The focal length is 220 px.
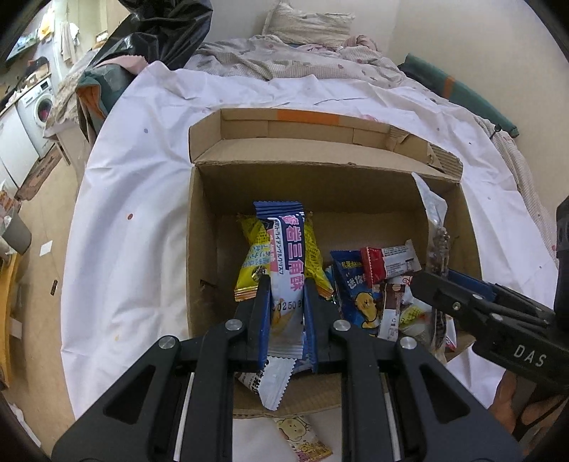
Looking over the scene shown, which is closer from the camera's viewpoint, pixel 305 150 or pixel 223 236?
pixel 305 150

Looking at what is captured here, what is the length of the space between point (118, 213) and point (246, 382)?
28.7 centimetres

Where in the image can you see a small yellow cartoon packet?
(302, 439)

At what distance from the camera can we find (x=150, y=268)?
235mm

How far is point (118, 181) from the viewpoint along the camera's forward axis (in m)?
0.259

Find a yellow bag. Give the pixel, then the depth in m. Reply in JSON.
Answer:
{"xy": [248, 263], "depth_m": 0.177}

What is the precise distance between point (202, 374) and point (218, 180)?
0.483ft

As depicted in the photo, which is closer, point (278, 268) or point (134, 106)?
point (278, 268)

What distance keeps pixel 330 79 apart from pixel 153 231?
76.1 cm

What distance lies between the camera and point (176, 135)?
36.0 cm

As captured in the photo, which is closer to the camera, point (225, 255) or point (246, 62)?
point (225, 255)

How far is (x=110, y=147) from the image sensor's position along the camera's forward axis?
0.262 meters

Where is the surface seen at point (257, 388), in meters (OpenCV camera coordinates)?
(-0.020, 0.113, 0.123)

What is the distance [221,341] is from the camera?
0.225ft

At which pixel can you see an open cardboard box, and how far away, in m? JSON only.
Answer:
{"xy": [202, 248], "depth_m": 0.164}

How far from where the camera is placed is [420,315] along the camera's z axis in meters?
0.176

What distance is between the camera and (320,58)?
67.9 cm

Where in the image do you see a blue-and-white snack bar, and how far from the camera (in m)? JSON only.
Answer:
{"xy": [288, 256], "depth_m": 0.109}

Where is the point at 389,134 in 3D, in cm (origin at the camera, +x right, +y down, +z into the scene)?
(18.5, -16.6, 33.4)

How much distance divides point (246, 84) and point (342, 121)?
45.8cm

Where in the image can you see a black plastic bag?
[166, 32]

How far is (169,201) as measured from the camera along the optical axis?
0.945 feet
